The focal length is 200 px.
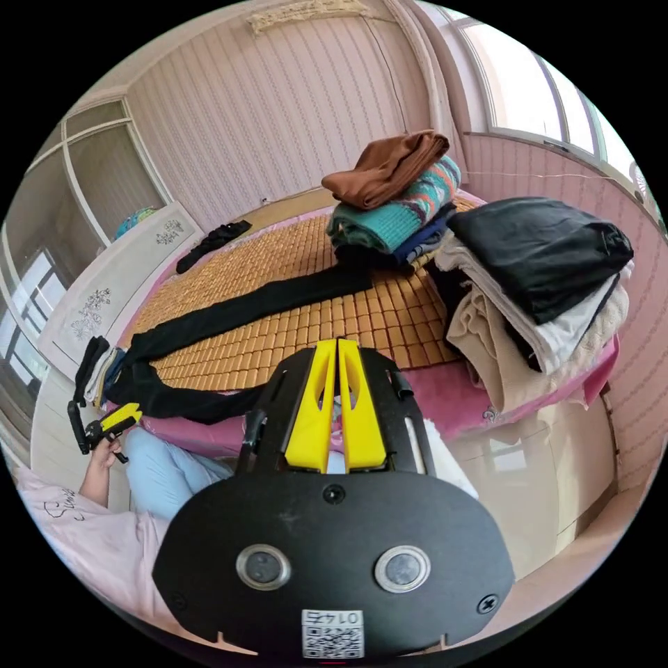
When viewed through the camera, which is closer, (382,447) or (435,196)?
(382,447)

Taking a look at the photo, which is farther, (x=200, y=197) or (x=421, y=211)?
(x=200, y=197)

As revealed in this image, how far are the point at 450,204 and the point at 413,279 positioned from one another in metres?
0.281

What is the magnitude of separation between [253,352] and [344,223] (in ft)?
1.222

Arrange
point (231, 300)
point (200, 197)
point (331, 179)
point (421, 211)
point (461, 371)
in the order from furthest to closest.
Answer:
1. point (200, 197)
2. point (231, 300)
3. point (331, 179)
4. point (421, 211)
5. point (461, 371)

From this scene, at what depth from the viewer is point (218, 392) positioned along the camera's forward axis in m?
0.397

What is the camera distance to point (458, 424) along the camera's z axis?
0.274 m

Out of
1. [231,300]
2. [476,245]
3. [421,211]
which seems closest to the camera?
[476,245]

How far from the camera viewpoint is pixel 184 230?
62.13 inches

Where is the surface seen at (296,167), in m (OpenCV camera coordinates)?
(-0.389, -1.725, 1.476)

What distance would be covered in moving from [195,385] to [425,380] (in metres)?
0.524

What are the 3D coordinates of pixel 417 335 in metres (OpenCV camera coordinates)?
(0.151, -0.012, 0.348)

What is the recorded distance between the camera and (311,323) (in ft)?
1.431

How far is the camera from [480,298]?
231 millimetres

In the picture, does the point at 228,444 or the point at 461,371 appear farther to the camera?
the point at 228,444

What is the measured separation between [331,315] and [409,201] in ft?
1.046

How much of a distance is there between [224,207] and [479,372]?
101.65 inches

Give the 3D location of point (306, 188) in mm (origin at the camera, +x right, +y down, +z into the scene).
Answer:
(-302, -1561, 1651)

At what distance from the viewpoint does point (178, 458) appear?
501mm

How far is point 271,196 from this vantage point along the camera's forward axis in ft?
5.532

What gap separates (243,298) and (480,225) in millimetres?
632

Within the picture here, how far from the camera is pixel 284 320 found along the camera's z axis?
468 millimetres

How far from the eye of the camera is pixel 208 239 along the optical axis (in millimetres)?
1214
